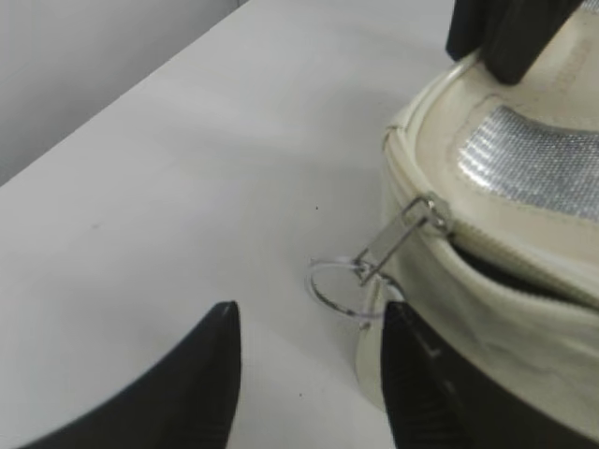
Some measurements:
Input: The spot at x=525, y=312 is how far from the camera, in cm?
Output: 10.1 cm.
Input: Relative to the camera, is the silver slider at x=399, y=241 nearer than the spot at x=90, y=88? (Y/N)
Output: Y.
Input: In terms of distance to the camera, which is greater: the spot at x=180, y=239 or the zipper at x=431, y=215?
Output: The spot at x=180, y=239.
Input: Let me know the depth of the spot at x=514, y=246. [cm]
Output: 10.2 cm.
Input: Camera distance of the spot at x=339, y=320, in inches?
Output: 9.6 in.
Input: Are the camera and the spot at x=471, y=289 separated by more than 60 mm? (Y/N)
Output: Y.
